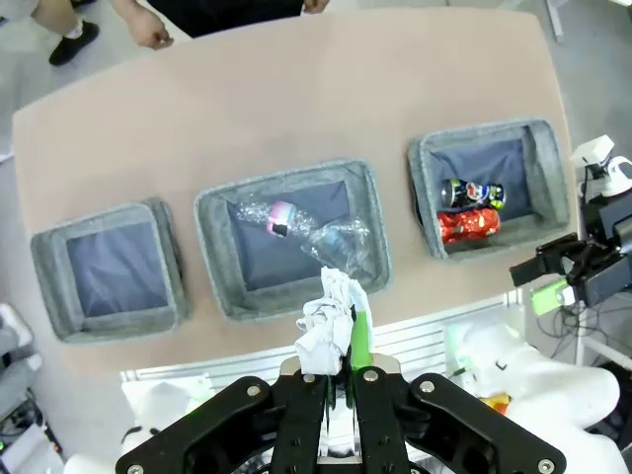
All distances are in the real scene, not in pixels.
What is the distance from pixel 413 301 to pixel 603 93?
6.634 feet

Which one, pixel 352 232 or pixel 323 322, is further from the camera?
pixel 352 232

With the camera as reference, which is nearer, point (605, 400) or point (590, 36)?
point (605, 400)

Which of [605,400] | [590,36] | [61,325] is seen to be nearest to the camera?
[605,400]

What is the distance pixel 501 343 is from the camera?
721 millimetres

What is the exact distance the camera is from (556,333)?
66.38 inches

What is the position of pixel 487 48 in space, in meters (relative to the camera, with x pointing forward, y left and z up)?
(0.600, -0.342, 0.393)

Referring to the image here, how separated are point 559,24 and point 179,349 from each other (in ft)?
7.542

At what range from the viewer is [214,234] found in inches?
23.48

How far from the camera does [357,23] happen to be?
0.579 meters

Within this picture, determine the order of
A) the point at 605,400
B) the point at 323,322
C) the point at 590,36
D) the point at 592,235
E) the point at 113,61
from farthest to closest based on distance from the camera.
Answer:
the point at 590,36 > the point at 113,61 > the point at 605,400 > the point at 592,235 > the point at 323,322

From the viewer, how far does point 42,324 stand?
1497mm

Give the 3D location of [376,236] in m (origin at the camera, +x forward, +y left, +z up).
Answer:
(0.574, -0.093, 0.009)

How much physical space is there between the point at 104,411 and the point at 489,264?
198.8 centimetres

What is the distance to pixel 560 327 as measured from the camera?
1.682 meters

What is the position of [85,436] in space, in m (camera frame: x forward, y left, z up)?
(1.591, 1.398, -1.167)

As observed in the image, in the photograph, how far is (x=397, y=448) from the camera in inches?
2.99

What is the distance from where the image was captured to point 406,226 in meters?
0.637

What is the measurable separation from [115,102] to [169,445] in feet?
2.233

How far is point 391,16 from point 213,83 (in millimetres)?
357

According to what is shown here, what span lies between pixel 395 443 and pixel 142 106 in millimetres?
674

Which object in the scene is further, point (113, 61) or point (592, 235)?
point (113, 61)

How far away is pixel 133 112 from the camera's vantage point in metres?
0.574
